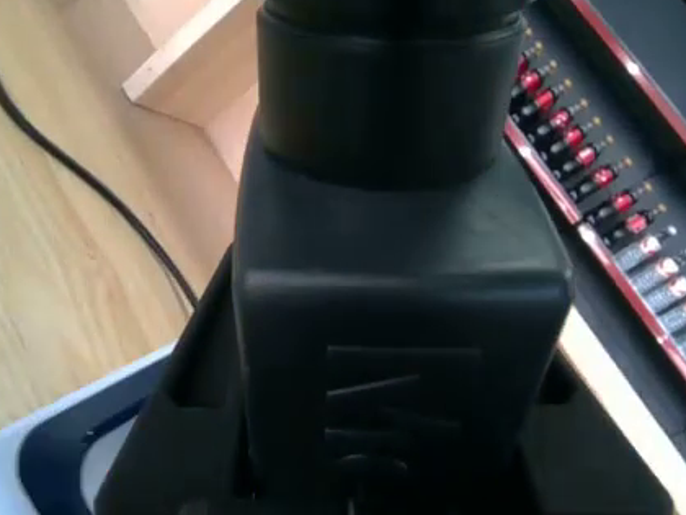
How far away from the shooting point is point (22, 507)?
0.107 meters

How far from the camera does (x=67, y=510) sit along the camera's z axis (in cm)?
11.5

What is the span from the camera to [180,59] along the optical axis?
39.4 cm

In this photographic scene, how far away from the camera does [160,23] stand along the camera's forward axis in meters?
0.499

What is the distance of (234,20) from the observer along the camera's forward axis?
0.389 metres

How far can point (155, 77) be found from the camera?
0.395m

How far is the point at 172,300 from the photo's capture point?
30.6 centimetres

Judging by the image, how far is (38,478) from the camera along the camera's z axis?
113 mm

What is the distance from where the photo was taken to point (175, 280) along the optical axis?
31.9 centimetres
